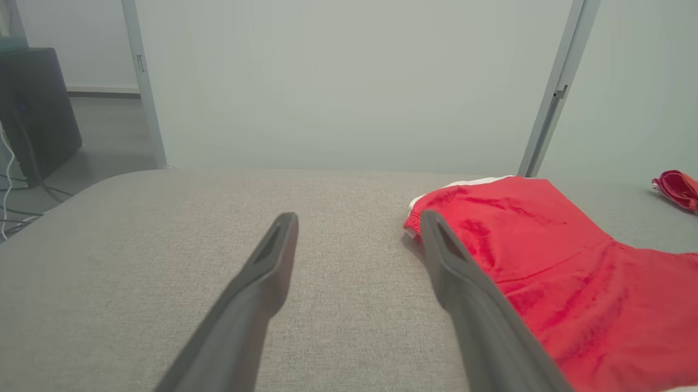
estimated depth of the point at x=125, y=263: 11.3 inches
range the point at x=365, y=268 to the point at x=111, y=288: 8.5 inches
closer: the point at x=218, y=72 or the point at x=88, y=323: the point at x=88, y=323
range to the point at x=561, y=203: 15.2 inches
